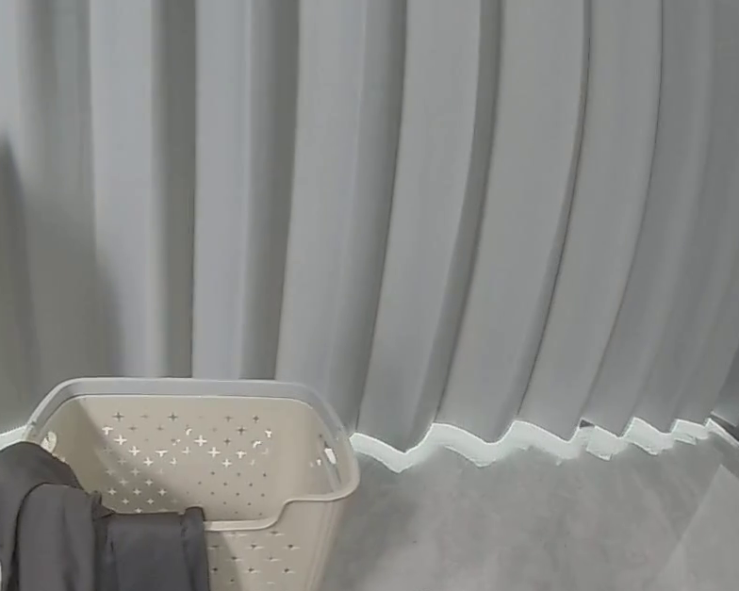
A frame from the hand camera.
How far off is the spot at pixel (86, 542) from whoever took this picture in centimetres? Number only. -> 36.8
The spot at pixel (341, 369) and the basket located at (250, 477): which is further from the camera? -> spot at pixel (341, 369)
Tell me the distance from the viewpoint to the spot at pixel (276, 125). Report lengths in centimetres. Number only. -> 88.9
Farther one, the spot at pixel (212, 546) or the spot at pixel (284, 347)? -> spot at pixel (284, 347)
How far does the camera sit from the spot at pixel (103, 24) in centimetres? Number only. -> 76.4
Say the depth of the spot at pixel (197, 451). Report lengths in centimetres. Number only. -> 66.9
